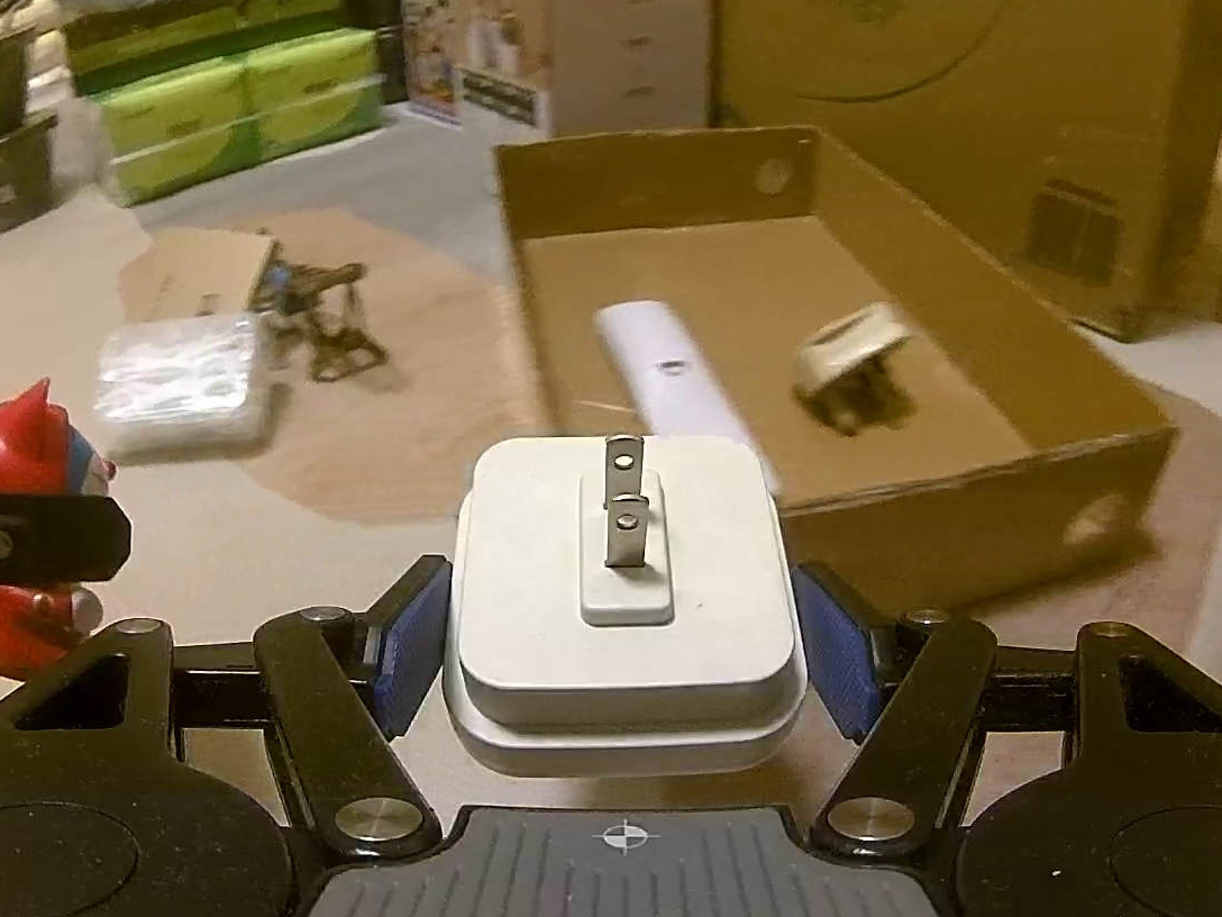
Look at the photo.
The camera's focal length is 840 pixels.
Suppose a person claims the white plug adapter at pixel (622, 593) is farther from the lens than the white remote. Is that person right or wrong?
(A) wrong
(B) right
A
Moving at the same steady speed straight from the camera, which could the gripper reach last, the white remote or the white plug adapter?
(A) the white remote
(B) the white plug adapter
A
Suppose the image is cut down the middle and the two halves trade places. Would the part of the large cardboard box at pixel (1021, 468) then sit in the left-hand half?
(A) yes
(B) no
A
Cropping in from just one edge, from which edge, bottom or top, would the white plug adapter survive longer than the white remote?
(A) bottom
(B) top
B
